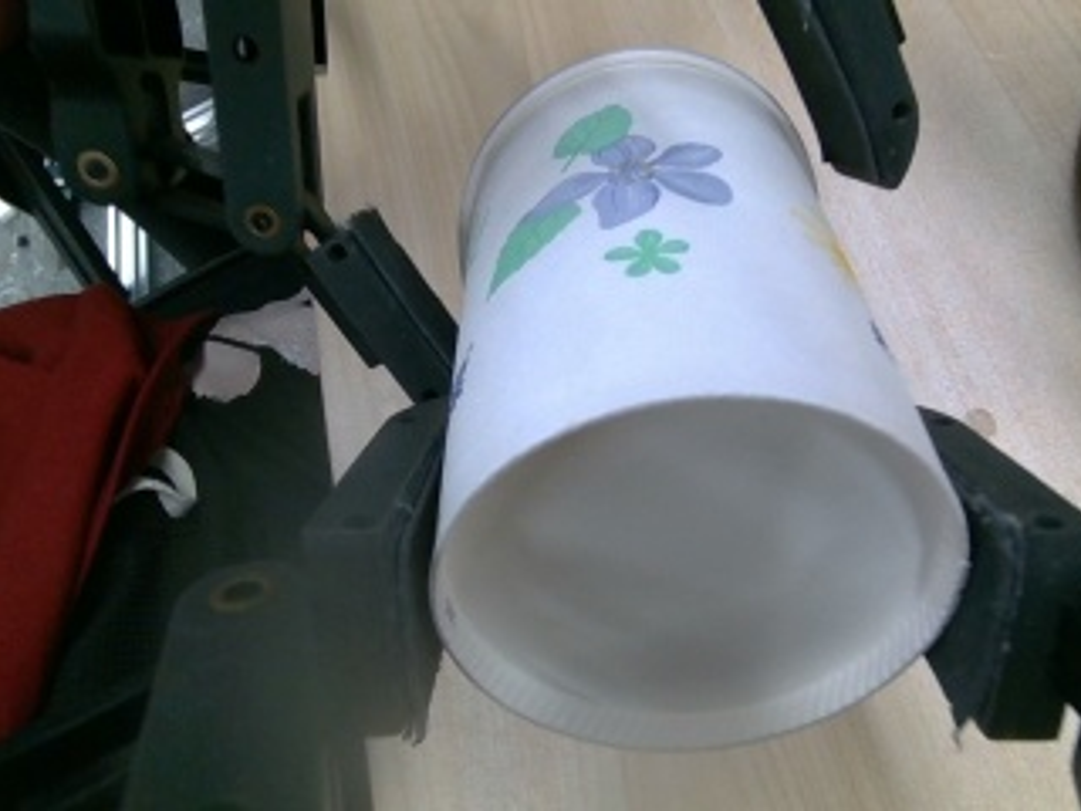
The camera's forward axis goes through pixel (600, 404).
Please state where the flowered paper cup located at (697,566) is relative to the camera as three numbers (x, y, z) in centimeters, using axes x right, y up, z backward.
(0.9, -1.4, -6.4)

